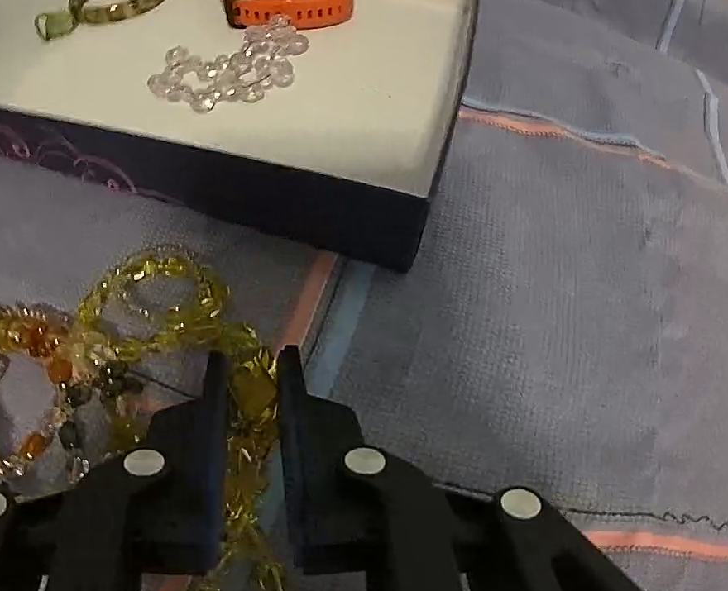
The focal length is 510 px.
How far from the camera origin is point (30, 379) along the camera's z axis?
119mm

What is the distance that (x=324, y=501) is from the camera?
76mm

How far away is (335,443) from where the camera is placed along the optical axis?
0.090 meters

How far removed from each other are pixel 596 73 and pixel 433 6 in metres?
0.094

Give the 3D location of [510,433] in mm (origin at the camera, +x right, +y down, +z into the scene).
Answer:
(40, 36, 127)

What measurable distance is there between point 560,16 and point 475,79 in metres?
0.106

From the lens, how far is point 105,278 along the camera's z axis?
140 mm

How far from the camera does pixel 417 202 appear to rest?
12.5 centimetres

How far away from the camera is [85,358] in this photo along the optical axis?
11.7 centimetres

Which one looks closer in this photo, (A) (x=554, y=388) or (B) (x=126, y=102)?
(A) (x=554, y=388)

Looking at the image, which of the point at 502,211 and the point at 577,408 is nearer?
the point at 577,408

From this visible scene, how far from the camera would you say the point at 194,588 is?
99 mm

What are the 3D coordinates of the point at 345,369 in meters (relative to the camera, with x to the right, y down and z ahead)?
(-0.005, 0.019, 0.133)

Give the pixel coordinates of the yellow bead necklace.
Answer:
[165, 298]

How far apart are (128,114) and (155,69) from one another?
3.3cm

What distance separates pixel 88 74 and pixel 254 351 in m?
0.167

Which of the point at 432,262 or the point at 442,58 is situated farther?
the point at 442,58

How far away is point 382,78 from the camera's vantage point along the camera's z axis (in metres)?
0.203
